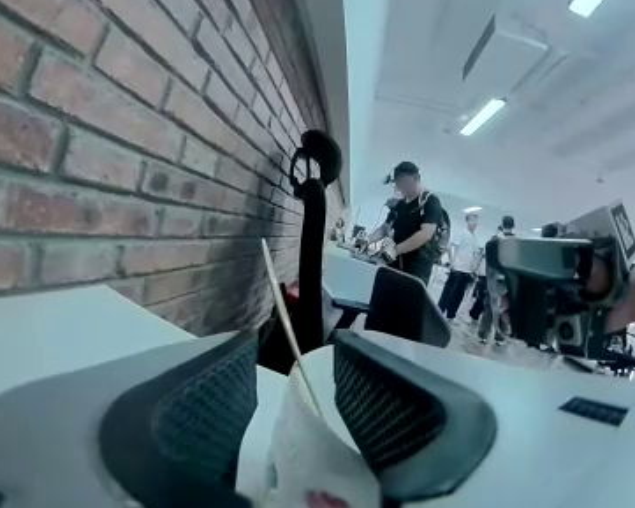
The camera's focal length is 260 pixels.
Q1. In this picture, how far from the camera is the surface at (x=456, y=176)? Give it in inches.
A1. about 175.3 in

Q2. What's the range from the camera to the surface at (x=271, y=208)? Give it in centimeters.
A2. about 87.1 cm

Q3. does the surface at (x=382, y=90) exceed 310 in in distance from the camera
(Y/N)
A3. N

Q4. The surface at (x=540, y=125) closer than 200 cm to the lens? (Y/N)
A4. N

